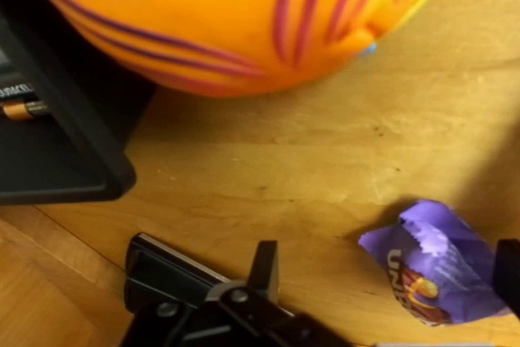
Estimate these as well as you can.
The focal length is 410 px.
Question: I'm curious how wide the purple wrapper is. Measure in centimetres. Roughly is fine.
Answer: Around 4 cm

